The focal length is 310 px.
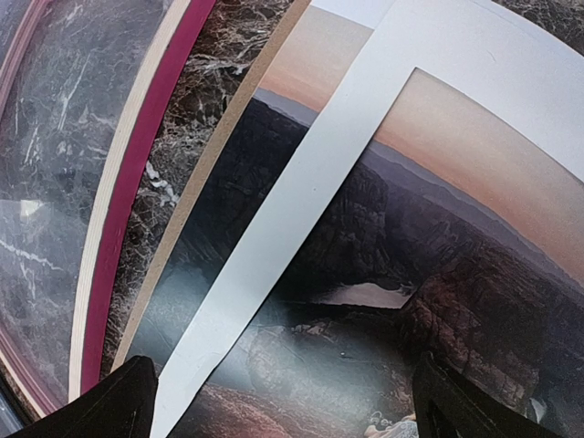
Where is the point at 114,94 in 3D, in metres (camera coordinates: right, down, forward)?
(-0.120, -0.089, 0.187)

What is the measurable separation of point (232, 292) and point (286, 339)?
0.034 meters

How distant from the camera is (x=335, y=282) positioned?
129 millimetres

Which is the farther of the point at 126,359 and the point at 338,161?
the point at 126,359

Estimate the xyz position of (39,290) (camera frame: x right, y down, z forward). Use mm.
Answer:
(-220, 64, 217)

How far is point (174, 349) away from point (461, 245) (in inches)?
5.97

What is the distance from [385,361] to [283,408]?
0.056m

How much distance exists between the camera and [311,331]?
0.132 meters

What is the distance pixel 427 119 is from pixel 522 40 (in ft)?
0.233

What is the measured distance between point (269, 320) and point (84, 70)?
0.800 feet

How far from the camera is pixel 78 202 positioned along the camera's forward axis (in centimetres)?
19.6

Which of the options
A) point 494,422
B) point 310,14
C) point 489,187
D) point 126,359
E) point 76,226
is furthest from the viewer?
point 76,226

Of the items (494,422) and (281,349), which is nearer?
(494,422)

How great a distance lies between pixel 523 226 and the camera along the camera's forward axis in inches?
4.09

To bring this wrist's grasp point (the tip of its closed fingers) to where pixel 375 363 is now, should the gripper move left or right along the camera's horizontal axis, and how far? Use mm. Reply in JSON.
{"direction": "right", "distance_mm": 39}

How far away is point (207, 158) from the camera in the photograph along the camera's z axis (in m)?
0.151

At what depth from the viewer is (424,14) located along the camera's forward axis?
0.386 feet

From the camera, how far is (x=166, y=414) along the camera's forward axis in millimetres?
158

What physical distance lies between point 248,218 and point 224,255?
0.022m

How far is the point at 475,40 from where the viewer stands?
0.110 m

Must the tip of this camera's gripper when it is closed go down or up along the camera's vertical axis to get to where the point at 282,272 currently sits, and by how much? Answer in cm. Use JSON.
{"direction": "up", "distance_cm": 2.9}

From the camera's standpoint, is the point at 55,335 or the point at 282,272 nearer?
the point at 282,272

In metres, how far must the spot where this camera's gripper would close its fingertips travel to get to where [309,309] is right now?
0.042

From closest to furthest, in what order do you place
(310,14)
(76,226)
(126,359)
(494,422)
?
1. (494,422)
2. (310,14)
3. (126,359)
4. (76,226)

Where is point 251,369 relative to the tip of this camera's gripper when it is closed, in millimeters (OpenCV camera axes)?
(-16, 21, 47)

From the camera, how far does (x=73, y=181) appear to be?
199mm

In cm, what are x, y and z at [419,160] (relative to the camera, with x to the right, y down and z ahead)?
(5.6, -2.5, 12.0)
